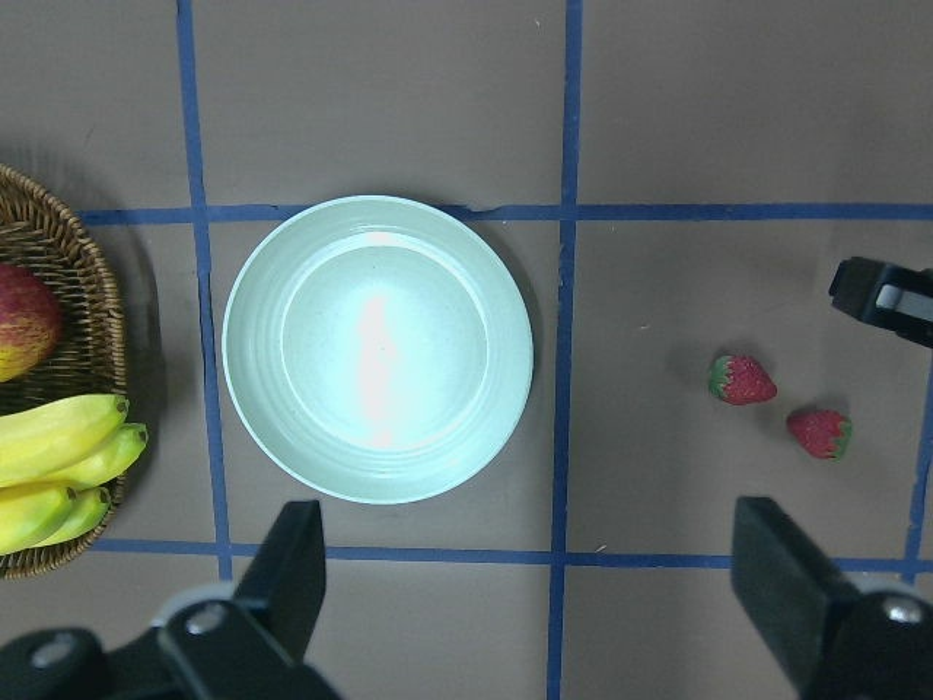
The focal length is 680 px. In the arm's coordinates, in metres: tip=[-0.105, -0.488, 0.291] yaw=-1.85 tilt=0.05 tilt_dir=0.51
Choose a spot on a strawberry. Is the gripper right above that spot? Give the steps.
Strawberry: at (739, 379)
Going straight down, the gripper lands at: (522, 335)
Gap right in the picture ~ 0.132 m
Gap up in the picture ~ -0.026 m
Picture right, in the arm's axes = (cos(yaw), sin(yaw)) = (cos(-1.85), sin(-1.85)) = (-0.276, -0.961)
Picture up, in the arm's axes = (-sin(yaw), cos(yaw)) = (0.961, -0.276)
Move = gap right * picture right + gap up * picture up = 0.132 * (-0.276, -0.961) + (-0.026) * (0.961, -0.276) = (-0.061, -0.120) m
Target = tip + move = (-0.105, -0.488) + (-0.061, -0.120) = (-0.166, -0.608) m
Distance to move = sqrt((-0.061)**2 + (-0.120)**2) = 0.135 m
Lined up (within 0.02 m)? 0.135 >= 0.02, so no
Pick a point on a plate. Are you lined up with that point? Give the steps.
Plate: at (376, 339)
Going straight down, the gripper lands at: (522, 335)
Gap right in the picture ~ -0.094 m
Gap up in the picture ~ -0.003 m
Picture right, in the arm's axes = (cos(yaw), sin(yaw)) = (cos(-1.85), sin(-1.85)) = (-0.276, -0.961)
Picture up, in the arm's axes = (-sin(yaw), cos(yaw)) = (0.961, -0.276)
Move = gap right * picture right + gap up * picture up = -0.094 * (-0.276, -0.961) + (-0.003) * (0.961, -0.276) = (0.023, 0.091) m
Target = tip + move = (-0.105, -0.488) + (0.023, 0.091) = (-0.082, -0.397) m
Distance to move = sqrt(0.023**2 + 0.091**2) = 0.094 m
Lined up (within 0.02 m)? 0.094 >= 0.02, so no
